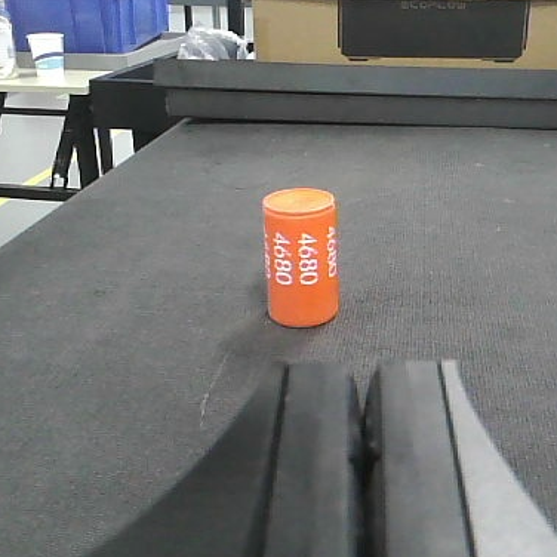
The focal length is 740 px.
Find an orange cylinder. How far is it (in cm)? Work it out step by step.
Pixel: (299, 258)
Opposite edges: (299, 189), (304, 328)
Size in pixels = √((304 − 299)² + (328 − 189)²) = 139 px
Real size ≈ 8.9 cm
Distance = focal length × real size ÷ size in pixels = 740 × 8.9 ÷ 139 = 47.4 cm
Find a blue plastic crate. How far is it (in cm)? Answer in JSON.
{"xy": [76, 6], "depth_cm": 158.2}
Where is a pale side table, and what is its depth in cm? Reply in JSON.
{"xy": [15, 85], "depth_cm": 144.3}
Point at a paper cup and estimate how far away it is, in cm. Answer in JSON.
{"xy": [45, 54], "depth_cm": 150.3}
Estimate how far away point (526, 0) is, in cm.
93.8
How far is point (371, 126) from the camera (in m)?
0.974
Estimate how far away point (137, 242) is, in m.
0.608
